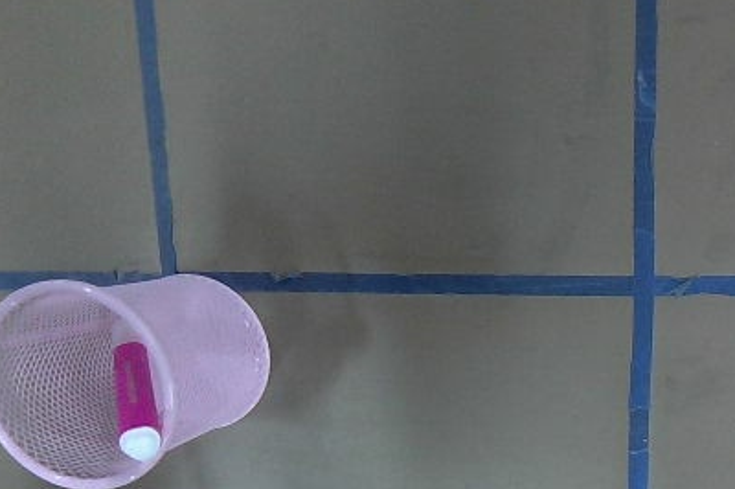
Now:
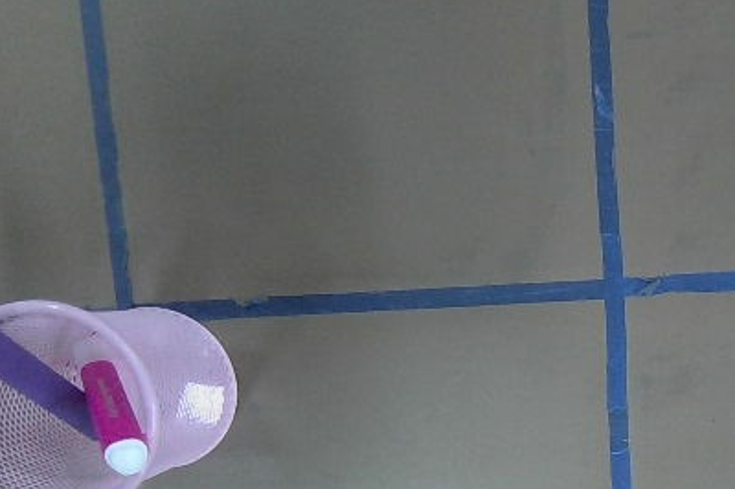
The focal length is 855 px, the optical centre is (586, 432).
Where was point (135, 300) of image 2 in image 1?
[178, 267]
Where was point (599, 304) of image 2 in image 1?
[628, 301]
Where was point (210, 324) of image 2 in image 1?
[246, 295]
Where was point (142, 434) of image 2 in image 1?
[157, 420]
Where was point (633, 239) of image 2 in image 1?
[666, 237]
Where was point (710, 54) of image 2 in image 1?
out of view
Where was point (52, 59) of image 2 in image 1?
[104, 26]
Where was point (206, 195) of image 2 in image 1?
[246, 169]
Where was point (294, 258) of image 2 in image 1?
[328, 236]
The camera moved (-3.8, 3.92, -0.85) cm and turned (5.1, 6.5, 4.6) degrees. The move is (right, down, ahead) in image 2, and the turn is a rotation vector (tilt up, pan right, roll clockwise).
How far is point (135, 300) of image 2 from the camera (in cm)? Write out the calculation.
In image 1: (178, 267)
Lens distortion: small
Without the rotation = (178, 267) rotated by (-5.1, -6.5, -4.6) degrees = (48, 376)
Disparity in x = 48 - 135 = -87 px
Pixels from centre = 48 - 586 = -538 px
Depth = (focal length × move right - pixels from centre × move ahead) / disparity = (855 × (-3.8) - (-538) × (-0.85)) / (-87) = (-3249 - 457.3) / (-87) = -3706.3 / (-87) = 42.6 cm
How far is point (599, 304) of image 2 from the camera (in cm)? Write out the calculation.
In image 1: (628, 301)
Lens distortion: small
Without the rotation = (628, 301) rotated by (-5.1, -6.5, -4.6) degrees = (523, 379)
Disparity in x = 523 - 599 = -76 px
Pixels from centre = 523 - 586 = -63 px
Depth = (focal length × move right - pixels from centre × move ahead) / disparity = (855 × (-3.8) - (-63) × (-0.85)) / (-76) = (-3249 - 53.55) / (-76) = -3302.55 / (-76) = 43.5 cm
